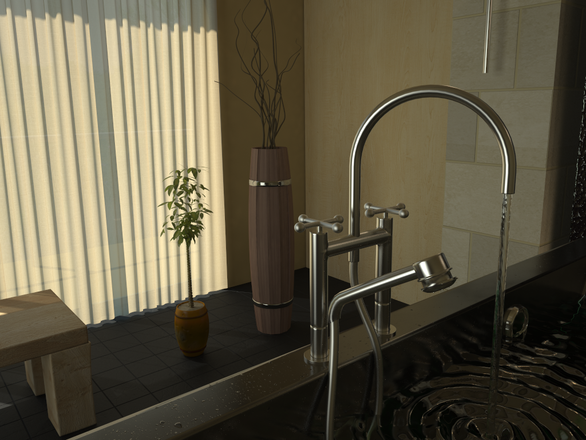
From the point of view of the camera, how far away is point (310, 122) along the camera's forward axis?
11.6 feet

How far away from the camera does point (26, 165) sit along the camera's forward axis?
2486 millimetres

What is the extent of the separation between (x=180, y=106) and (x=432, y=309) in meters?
2.25

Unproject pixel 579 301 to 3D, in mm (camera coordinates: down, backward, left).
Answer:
(249, -1413, -797)

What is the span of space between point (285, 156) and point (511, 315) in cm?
154

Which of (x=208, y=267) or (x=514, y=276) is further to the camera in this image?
(x=208, y=267)

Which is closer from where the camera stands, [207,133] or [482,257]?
[482,257]

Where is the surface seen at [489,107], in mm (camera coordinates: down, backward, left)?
(-154, -752, -291)

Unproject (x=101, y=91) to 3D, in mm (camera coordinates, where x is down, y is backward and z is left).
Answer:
(-628, -2654, 1004)

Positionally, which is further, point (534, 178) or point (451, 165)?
point (451, 165)

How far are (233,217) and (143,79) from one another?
104 centimetres

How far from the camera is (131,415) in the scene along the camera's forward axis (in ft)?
2.38

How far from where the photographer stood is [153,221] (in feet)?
9.68

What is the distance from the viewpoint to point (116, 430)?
691mm

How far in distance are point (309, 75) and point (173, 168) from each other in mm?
1171

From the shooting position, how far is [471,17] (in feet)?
7.03

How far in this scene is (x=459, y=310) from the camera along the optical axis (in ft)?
3.53

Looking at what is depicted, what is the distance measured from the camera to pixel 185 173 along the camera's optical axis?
3.02 m

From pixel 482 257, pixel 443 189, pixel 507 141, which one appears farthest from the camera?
pixel 443 189

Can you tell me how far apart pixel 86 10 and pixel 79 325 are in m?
1.59

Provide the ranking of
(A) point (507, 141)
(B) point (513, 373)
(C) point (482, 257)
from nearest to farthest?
(A) point (507, 141) → (B) point (513, 373) → (C) point (482, 257)

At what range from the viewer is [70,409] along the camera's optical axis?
6.13 ft

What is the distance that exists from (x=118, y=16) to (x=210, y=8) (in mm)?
568
